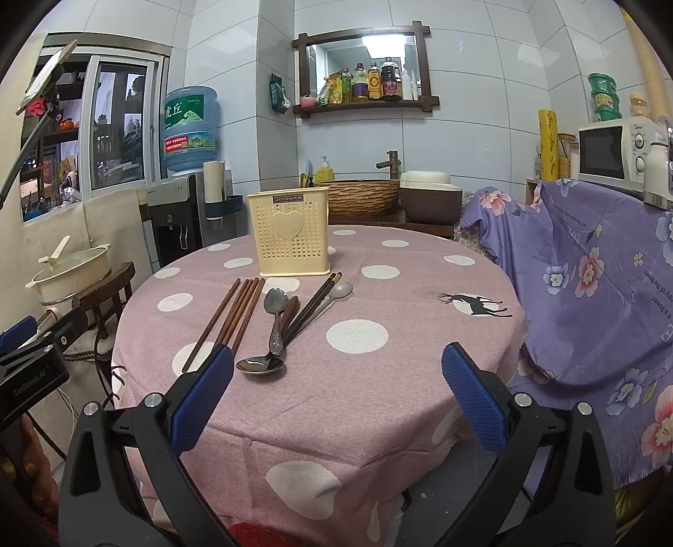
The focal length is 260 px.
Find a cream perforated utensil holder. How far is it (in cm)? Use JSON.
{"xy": [288, 219], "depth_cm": 43.1}
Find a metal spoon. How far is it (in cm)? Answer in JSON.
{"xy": [276, 298], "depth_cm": 36.0}
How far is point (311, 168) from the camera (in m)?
1.36
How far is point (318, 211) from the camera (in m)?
0.43
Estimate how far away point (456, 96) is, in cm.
99.7
